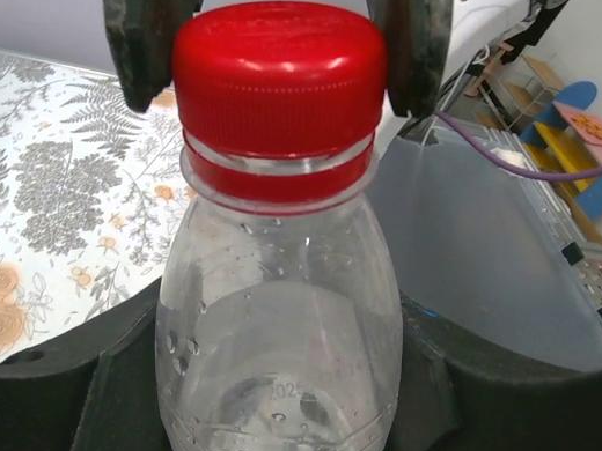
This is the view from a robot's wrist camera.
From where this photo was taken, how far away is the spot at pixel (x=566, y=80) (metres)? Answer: 2.436 metres
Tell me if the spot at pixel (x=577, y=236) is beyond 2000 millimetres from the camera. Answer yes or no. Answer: No
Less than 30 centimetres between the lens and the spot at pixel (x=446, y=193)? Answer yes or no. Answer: No
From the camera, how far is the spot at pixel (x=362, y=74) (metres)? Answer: 0.062 metres
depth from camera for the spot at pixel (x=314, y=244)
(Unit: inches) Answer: 3.1 inches
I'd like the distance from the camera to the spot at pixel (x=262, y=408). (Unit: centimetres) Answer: 8.3 centimetres
